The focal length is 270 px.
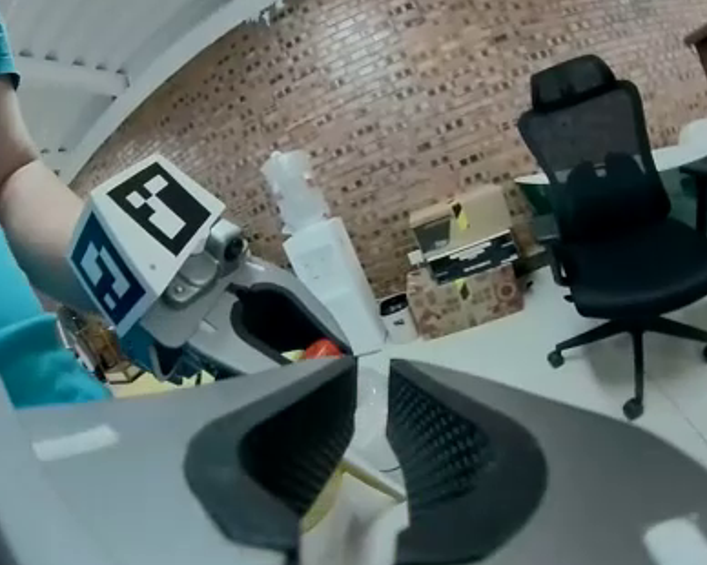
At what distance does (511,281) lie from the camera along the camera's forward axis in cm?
134.3

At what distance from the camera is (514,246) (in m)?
1.31

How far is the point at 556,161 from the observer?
34.10 inches

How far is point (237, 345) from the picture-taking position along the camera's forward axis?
0.599 ft

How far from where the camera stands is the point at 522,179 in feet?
4.47

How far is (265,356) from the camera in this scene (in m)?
0.19

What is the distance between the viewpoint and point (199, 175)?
75.87 inches

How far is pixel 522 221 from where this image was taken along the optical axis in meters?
1.50
